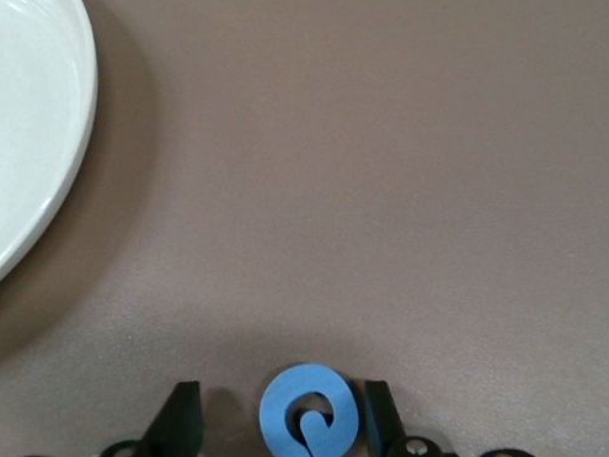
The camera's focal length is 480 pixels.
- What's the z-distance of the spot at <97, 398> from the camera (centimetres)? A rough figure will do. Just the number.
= 17
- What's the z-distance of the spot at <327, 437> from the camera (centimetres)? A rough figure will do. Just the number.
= 15
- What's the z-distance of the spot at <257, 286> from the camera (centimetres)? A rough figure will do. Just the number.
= 17
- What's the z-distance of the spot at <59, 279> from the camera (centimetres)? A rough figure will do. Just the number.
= 18
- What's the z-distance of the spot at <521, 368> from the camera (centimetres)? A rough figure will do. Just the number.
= 16
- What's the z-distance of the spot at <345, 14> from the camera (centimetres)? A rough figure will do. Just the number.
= 21
